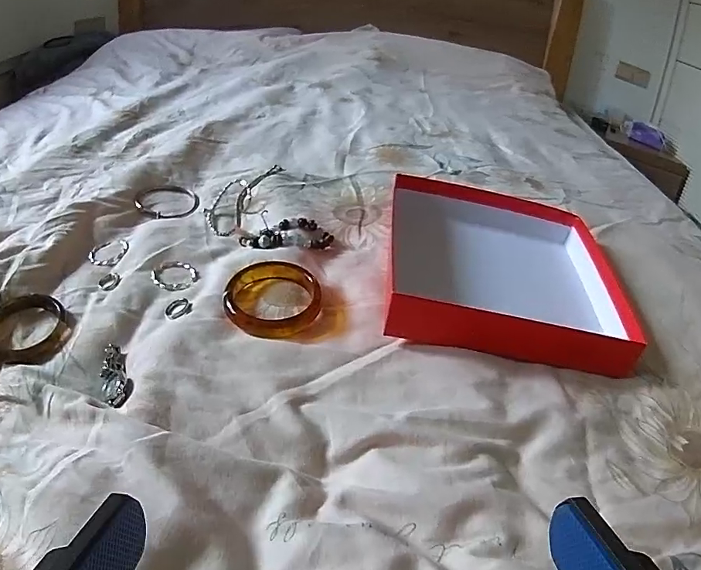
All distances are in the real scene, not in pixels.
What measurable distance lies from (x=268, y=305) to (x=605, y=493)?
274 mm

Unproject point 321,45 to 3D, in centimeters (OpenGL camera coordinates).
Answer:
(-8.8, 75.3, -135.5)

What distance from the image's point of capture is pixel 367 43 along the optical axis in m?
1.36

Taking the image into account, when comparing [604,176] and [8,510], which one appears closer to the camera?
[8,510]

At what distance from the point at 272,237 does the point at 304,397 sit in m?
0.18

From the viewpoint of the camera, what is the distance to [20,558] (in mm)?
155

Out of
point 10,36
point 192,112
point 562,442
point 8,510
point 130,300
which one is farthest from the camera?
point 10,36

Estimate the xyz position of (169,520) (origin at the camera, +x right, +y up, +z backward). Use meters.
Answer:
(-0.090, -0.113, -0.201)

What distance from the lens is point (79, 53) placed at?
157.4 centimetres

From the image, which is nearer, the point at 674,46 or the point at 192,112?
the point at 192,112

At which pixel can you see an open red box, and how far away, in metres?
[507, 349], 0.326 metres

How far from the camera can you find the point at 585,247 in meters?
0.45

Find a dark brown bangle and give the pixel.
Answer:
[25,327]

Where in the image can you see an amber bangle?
(273, 300)

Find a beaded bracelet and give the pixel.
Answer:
(290, 238)

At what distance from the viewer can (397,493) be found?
235 mm

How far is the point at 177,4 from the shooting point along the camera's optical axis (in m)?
1.65

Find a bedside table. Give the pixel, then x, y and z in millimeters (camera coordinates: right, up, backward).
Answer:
(650, 159), at (1154, 534, -1555)

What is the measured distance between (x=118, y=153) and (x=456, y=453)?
0.62 meters

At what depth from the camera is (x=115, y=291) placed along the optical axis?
368 mm

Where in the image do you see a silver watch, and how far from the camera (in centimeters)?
(114,376), 29.3 centimeters

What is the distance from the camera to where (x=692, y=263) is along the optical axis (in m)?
0.48

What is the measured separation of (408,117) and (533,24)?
4.007ft
